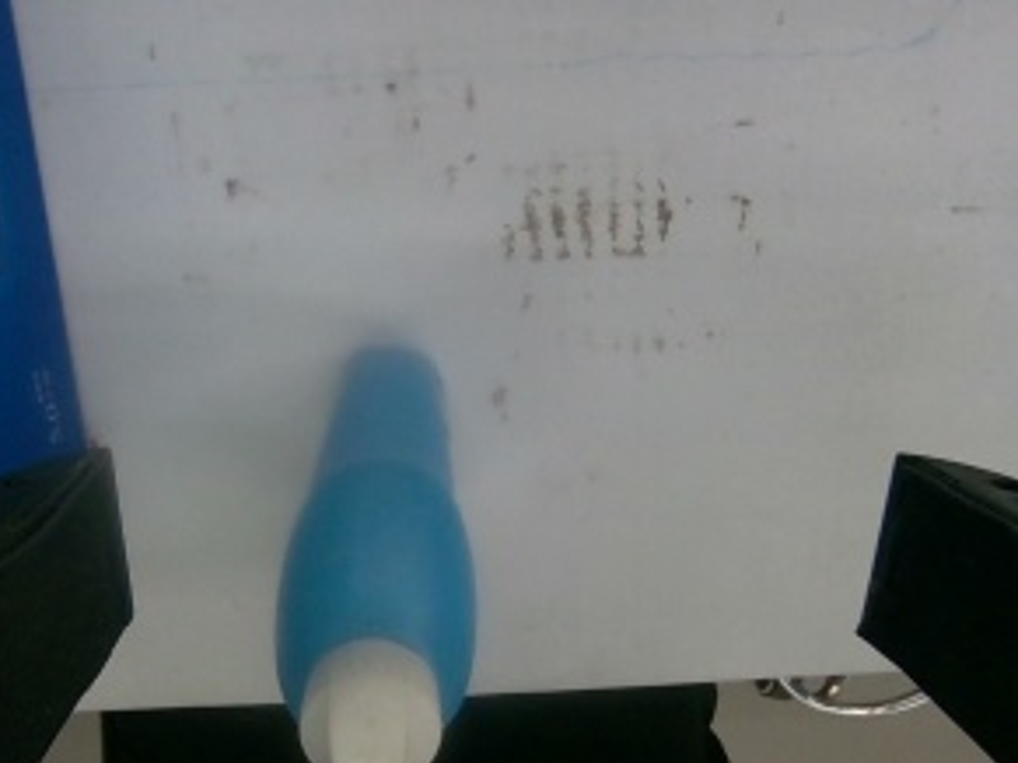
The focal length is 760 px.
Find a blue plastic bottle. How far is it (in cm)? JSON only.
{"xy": [376, 575], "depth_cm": 19.2}
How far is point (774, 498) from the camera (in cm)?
36.6
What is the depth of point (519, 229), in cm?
32.3
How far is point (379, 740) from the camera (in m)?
0.169
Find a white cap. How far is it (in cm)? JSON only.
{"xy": [372, 708], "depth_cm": 17.1}
